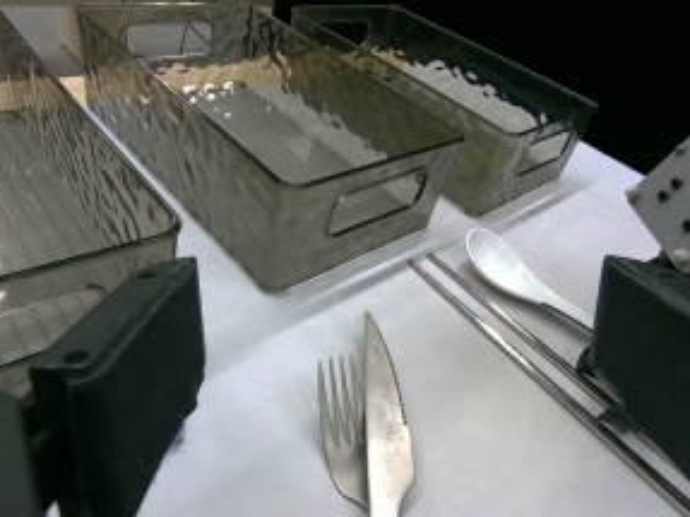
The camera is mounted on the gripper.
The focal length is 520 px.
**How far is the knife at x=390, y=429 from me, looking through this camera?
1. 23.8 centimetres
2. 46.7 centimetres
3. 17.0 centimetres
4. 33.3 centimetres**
1

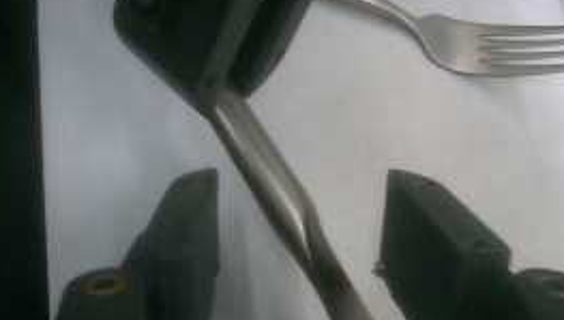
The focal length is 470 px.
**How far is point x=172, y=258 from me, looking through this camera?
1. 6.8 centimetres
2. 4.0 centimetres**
1

